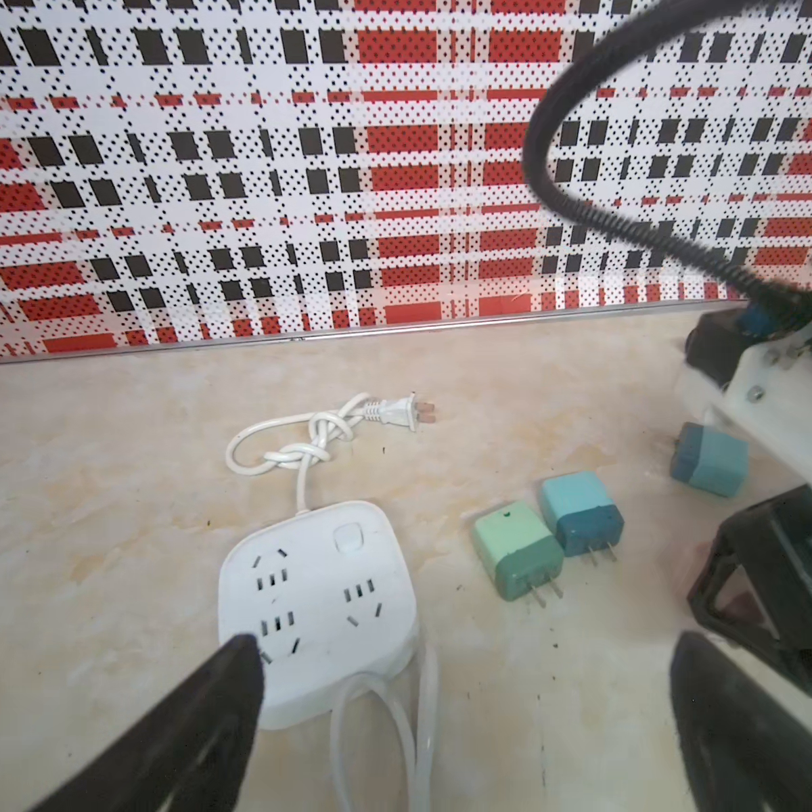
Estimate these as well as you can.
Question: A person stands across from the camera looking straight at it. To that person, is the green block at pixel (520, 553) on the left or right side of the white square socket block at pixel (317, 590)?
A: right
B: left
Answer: B

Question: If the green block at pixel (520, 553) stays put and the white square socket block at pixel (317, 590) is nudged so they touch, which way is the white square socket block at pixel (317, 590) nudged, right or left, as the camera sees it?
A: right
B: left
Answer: A

